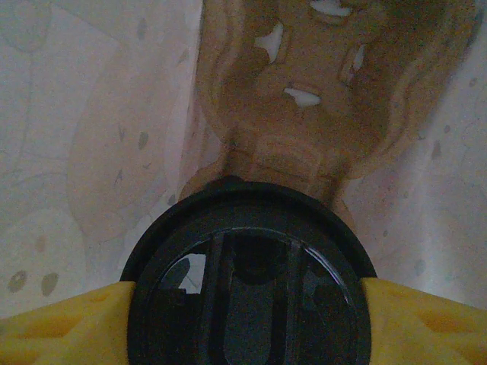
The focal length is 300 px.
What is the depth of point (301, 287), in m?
0.08
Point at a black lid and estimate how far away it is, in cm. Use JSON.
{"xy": [272, 266], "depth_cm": 8.3}
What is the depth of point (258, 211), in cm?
8.5
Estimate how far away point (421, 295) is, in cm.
7.7
